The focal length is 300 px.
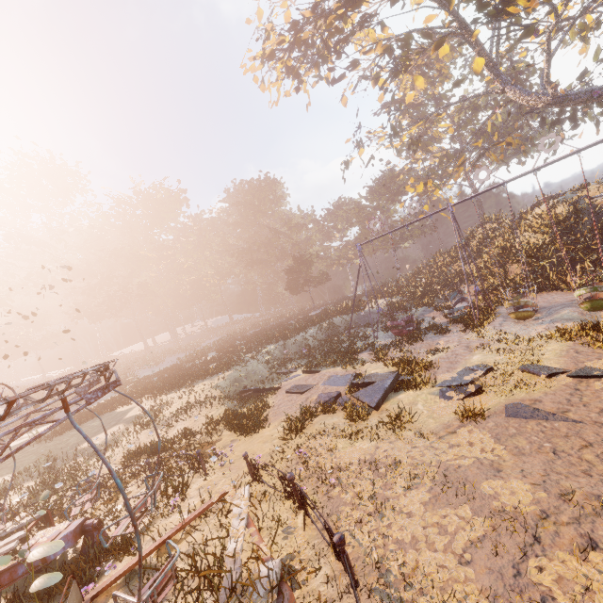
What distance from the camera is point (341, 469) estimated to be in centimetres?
680

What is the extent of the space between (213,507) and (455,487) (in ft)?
17.2

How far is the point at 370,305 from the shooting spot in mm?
28891

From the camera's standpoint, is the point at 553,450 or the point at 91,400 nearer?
the point at 91,400

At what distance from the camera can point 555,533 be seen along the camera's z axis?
3.95 metres

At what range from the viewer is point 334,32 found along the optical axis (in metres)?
19.0

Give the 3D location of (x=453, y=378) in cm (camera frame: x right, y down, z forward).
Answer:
(510, 257, 1010)

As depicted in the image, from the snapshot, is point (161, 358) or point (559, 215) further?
point (161, 358)

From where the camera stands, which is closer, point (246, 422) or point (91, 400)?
point (91, 400)

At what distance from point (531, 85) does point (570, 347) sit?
132ft

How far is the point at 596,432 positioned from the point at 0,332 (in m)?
71.2

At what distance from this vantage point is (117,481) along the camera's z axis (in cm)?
287

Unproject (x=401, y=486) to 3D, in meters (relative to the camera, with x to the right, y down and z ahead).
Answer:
(1.87, 3.45, 5.62)

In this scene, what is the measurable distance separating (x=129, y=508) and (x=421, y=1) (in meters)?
30.7

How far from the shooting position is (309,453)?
787cm

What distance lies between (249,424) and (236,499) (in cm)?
508

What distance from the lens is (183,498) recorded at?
25.2 feet

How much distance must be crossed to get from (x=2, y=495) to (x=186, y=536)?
34.2 feet

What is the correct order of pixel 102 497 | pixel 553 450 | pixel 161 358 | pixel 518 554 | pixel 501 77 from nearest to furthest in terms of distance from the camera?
pixel 518 554, pixel 553 450, pixel 102 497, pixel 501 77, pixel 161 358

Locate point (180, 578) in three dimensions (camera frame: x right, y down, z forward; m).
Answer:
(-2.15, 4.92, 5.36)

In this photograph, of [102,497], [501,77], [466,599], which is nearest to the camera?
[466,599]

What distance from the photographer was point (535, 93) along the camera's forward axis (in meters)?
20.0

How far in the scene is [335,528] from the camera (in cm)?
503
